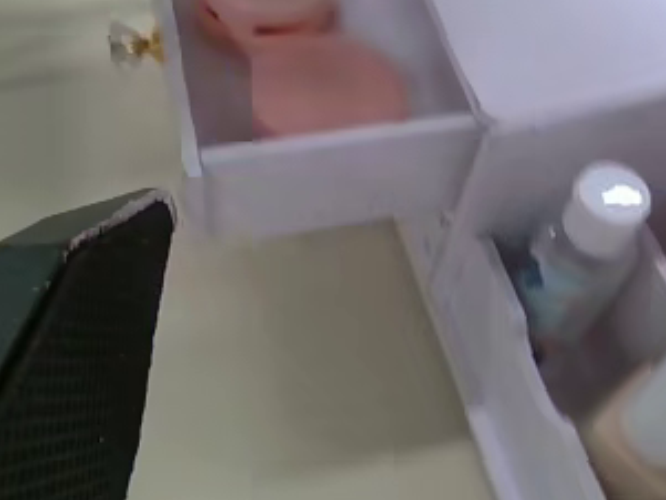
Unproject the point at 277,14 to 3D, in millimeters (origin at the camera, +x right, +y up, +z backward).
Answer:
(-20, 85, -308)

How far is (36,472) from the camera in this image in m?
0.07

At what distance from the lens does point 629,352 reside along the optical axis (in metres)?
0.31

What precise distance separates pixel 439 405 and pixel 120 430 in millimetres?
266

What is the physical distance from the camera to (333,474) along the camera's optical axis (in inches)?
12.82

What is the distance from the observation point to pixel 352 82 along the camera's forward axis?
11.78 inches

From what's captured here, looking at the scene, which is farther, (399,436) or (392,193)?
(399,436)

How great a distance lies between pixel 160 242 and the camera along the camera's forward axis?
0.10m

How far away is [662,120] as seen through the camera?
0.27m

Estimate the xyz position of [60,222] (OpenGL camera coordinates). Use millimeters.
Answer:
(-25, 3, -83)

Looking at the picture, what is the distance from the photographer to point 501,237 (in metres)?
0.31

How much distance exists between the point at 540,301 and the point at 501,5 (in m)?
0.10

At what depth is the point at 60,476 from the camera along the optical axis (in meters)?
0.07

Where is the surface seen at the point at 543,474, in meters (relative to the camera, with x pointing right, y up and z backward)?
(0.068, -0.071, -0.287)

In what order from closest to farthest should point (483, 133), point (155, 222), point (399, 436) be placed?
1. point (155, 222)
2. point (483, 133)
3. point (399, 436)

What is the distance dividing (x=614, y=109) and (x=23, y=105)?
263 mm

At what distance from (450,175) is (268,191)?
0.201 ft

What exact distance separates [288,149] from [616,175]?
0.10 m

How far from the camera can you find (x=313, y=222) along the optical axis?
0.29 meters

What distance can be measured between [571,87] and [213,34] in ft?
0.43

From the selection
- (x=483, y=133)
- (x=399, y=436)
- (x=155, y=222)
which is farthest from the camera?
(x=399, y=436)

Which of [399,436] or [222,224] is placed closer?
[222,224]

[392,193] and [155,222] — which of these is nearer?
[155,222]
